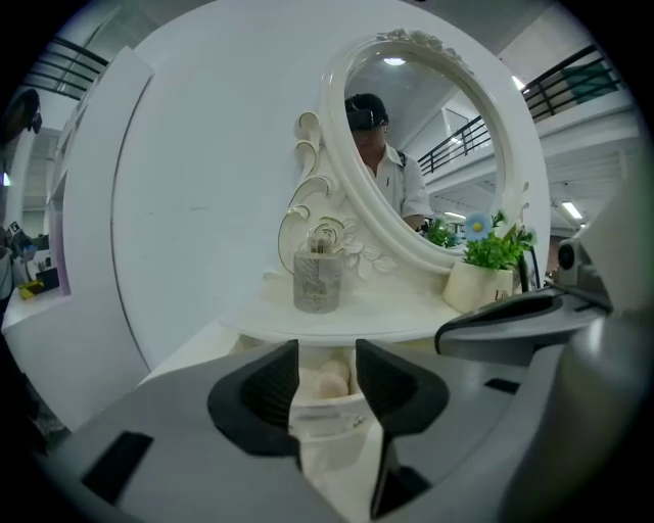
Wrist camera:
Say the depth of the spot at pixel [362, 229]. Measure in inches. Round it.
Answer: about 10 in
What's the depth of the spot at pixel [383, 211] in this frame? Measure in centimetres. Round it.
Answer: about 24 cm
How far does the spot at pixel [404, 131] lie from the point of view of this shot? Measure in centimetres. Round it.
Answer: about 330 cm
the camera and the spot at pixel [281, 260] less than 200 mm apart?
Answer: no
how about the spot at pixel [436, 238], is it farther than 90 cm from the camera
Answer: no
